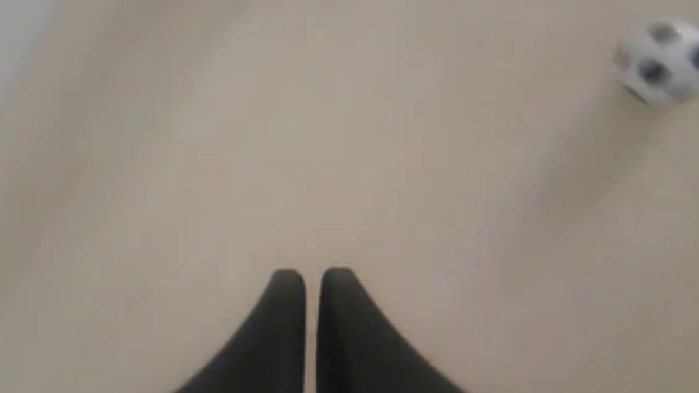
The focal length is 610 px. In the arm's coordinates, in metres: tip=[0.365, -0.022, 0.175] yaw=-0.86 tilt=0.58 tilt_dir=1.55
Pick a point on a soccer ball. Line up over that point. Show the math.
Soccer ball: at (664, 65)
Spot straight below the gripper: (494, 253)
Gap right in the image: about 0.069 m
Gap up in the image: about 0.080 m
Image right, in the arm's axes = (cos(yaw), sin(yaw)) = (cos(-0.86), sin(-0.86)) = (0.652, -0.758)
Image up, in the arm's axes = (-sin(yaw), cos(yaw)) = (0.758, 0.652)
Move = gap right * image right + gap up * image up = 0.069 * (0.652, -0.758) + 0.080 * (0.758, 0.652) = (0.106, 0.000) m
New position = tip + move = (0.365, -0.022) + (0.106, 0.000) = (0.471, -0.022) m
Length of the move = sqrt(0.106^2 + 0.000^2) = 0.106 m
Lined up before moving (within 0.02 m)? 0.106 >= 0.02, so no
